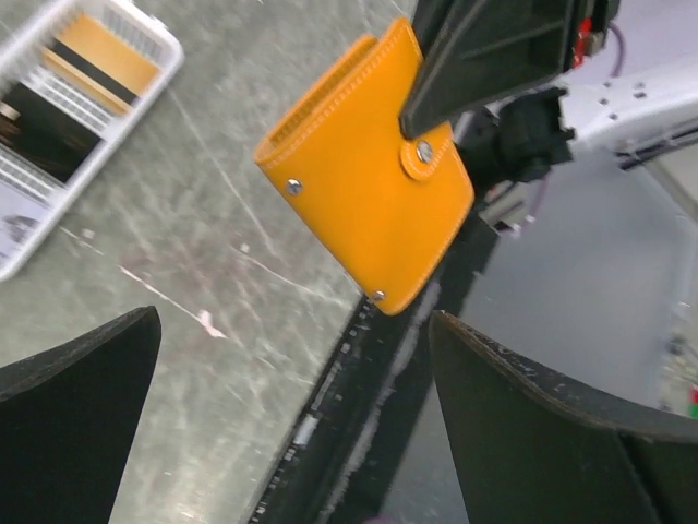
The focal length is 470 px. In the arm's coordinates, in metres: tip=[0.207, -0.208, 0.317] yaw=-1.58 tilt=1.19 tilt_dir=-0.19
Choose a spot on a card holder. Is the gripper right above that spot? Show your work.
Card holder: pixel (375, 186)
Spot straight below the gripper: (167, 364)
Offset right in the image: about 0.039 m
Offset up in the image: about 0.059 m
Image right, in the arm's axes = (cos(yaw), sin(yaw)) = (cos(-1.58), sin(-1.58)) = (-0.009, -1.000)
Image up, in the arm's axes = (-sin(yaw), cos(yaw)) = (1.000, -0.009)
Move = offset right * image right + offset up * image up = 0.039 * (-0.009, -1.000) + 0.059 * (1.000, -0.009) = (0.059, -0.040) m
Target = tip + move = (0.207, -0.208) + (0.059, -0.040) = (0.266, -0.248) m
Distance to move = sqrt(0.059^2 + (-0.040)^2) = 0.071 m
Lined up (within 0.02 m)? 0.071 >= 0.02, so no
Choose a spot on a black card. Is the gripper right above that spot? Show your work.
Black card: pixel (25, 122)
Spot straight below the gripper: (167, 364)
Offset right in the image: about -0.137 m
Offset up in the image: about 0.191 m
Image right, in the arm's axes = (cos(yaw), sin(yaw)) = (cos(-1.58), sin(-1.58)) = (-0.009, -1.000)
Image up, in the arm's axes = (-sin(yaw), cos(yaw)) = (1.000, -0.009)
Move = offset right * image right + offset up * image up = -0.137 * (-0.009, -1.000) + 0.191 * (1.000, -0.009) = (0.192, 0.135) m
Target = tip + move = (0.207, -0.208) + (0.192, 0.135) = (0.399, -0.073) m
Distance to move = sqrt(0.192^2 + 0.135^2) = 0.235 m
Lined up (within 0.02 m)? 0.235 >= 0.02, so no
